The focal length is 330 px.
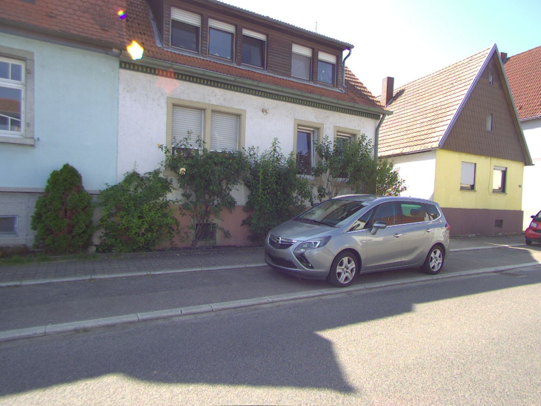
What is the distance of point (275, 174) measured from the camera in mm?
9237

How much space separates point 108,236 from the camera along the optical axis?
7.66m

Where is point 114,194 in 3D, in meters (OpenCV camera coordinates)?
(-3.58, -0.19, 7.47)

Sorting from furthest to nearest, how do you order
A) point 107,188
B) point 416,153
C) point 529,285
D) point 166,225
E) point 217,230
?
1. point 416,153
2. point 217,230
3. point 166,225
4. point 107,188
5. point 529,285

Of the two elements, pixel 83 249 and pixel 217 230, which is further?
pixel 217 230

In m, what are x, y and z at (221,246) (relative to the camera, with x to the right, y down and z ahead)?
(-1.28, 1.10, 8.62)

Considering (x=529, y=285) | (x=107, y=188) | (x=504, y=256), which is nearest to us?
(x=529, y=285)

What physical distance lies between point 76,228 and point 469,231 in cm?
1591

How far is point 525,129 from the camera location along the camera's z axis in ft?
69.1

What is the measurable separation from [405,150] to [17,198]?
14606 mm

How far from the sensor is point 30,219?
263 inches

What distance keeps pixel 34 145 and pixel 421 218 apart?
860 cm

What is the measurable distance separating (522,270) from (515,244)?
17.3 ft

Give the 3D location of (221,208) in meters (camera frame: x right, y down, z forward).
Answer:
(-1.39, 0.14, 9.38)

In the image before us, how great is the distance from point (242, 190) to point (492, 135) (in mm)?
13310

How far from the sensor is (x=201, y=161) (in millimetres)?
8408

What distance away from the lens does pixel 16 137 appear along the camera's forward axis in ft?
22.2

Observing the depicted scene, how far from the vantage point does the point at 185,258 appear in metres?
7.18

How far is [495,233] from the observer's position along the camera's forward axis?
15.8 m

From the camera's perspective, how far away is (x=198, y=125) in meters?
9.13

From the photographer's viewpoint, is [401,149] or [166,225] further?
[401,149]

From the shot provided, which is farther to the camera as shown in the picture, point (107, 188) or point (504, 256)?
point (504, 256)

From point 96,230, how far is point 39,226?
4.27 ft
